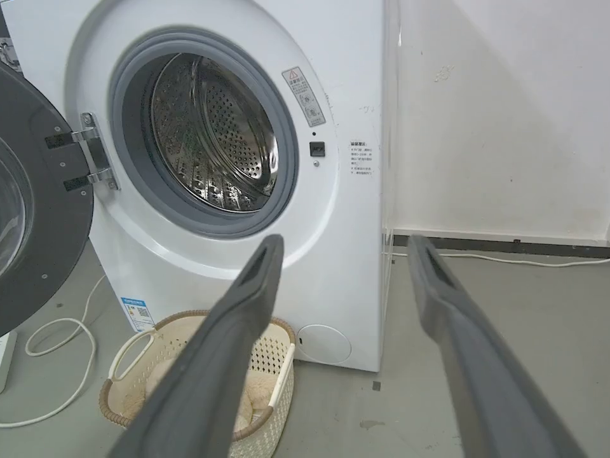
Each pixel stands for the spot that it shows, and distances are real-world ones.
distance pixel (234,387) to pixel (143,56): 553mm
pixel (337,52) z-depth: 376mm
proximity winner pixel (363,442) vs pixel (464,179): pixel (363,442)
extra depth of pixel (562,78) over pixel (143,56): 228mm
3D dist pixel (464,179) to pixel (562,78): 345mm
